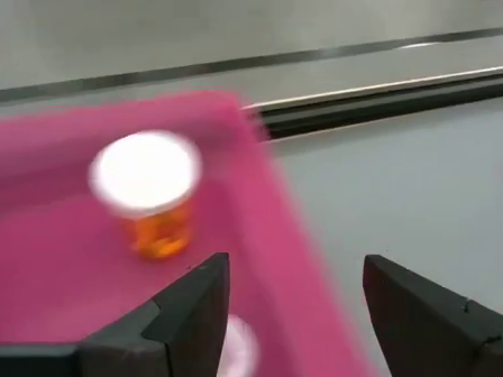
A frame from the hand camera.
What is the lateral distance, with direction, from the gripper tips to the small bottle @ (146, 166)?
6.8 cm left.

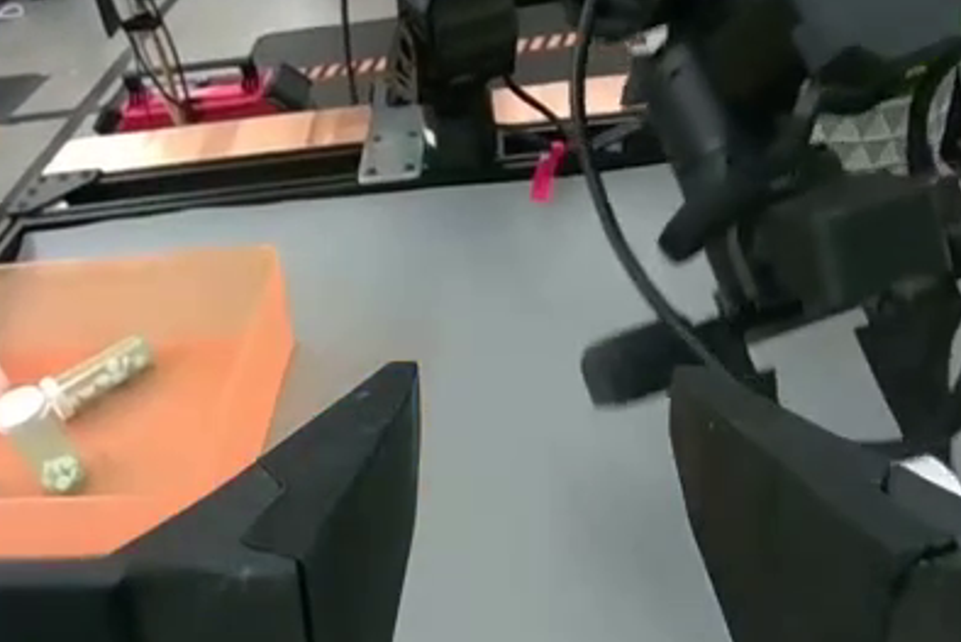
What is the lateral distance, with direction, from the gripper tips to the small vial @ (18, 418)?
24.3 cm left.

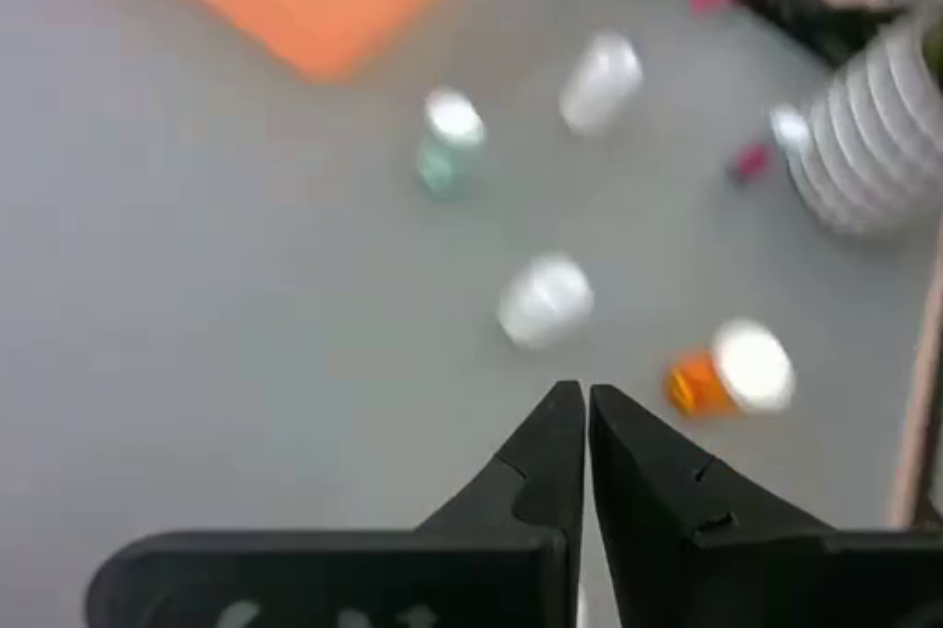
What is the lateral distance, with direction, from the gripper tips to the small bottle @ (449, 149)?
5.8 cm left.

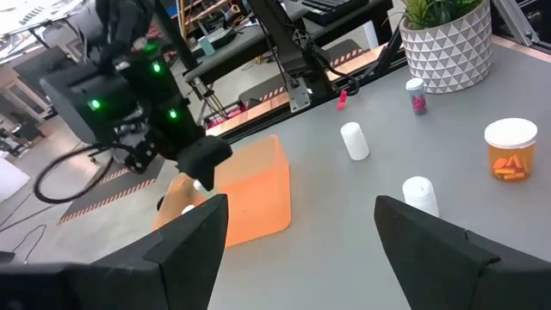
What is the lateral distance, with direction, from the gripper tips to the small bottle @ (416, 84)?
21.5 cm right.

